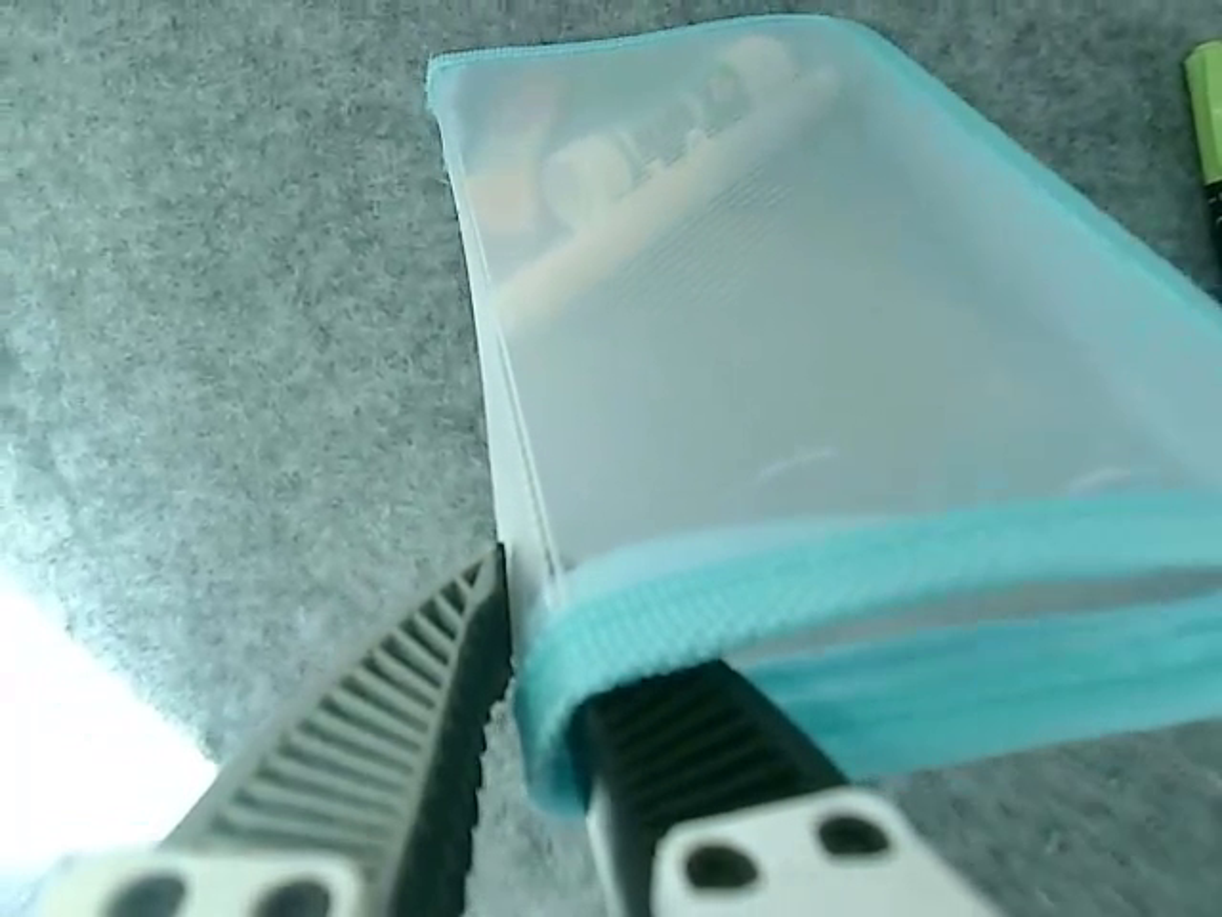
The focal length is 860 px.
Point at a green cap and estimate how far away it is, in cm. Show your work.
Pixel: (1203, 65)
Edges: (1203, 44), (1203, 176)
Size in pixels = 176 − 44 = 132 px
Real size ≈ 3.5 cm
Depth = focal length × real size ÷ size in pixels = 860 × 3.5 ÷ 132 = 22.8 cm
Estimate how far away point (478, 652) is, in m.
0.110
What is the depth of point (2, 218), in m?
0.251
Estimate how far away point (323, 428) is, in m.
0.249
